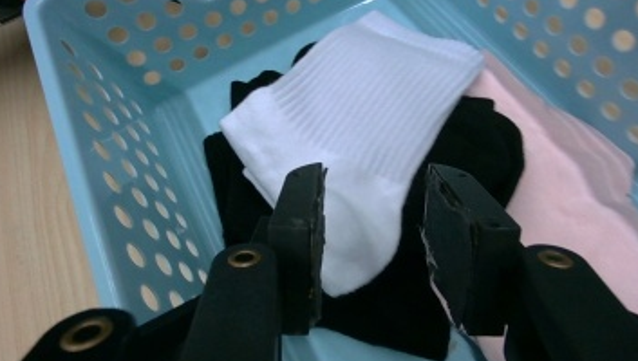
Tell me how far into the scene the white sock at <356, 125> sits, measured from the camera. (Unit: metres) 0.164 m.
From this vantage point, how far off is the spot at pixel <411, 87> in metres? 0.171 m.
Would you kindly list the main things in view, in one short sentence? A white sock, some black fabric items, a pink fabric item, a light blue basket and the black gripper jaws are in view.
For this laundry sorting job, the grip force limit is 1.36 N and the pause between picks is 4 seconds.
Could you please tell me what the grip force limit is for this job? The grip force limit is 1.36 N.
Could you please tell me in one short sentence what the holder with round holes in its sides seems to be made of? It seems to be made of plastic.
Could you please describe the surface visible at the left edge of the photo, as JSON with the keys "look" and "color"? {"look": "wood grain", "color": "light brown"}
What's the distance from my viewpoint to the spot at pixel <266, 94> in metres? 0.165 m.
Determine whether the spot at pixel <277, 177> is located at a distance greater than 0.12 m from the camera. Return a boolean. True
